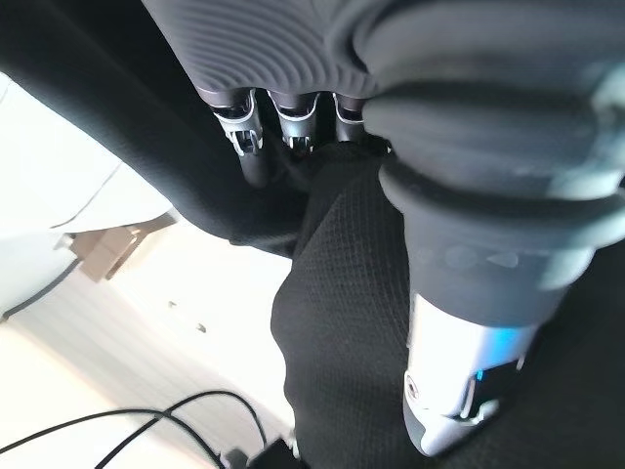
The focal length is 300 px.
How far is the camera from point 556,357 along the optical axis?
80 mm

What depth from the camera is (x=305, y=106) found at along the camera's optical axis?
11.9 centimetres

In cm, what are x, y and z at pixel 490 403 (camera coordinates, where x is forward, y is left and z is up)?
(8.0, -4.5, -4.0)

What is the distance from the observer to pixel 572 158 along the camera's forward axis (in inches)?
1.97

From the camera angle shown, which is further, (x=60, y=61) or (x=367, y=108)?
(x=60, y=61)

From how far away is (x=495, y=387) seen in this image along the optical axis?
0.079 meters

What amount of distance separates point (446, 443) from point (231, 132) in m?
0.126

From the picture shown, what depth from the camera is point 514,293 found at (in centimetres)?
6.5

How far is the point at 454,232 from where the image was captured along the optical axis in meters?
0.062

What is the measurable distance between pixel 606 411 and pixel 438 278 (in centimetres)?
5.3

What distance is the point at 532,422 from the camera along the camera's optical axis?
0.077m

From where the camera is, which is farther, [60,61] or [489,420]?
[60,61]

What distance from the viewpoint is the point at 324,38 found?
6.4 cm

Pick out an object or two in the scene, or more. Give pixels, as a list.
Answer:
- black cloth (341, 323)

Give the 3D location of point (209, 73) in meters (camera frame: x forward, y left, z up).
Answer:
(0.084, 0.030, 0.049)

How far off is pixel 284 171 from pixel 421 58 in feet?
0.336

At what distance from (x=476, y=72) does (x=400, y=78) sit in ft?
0.044
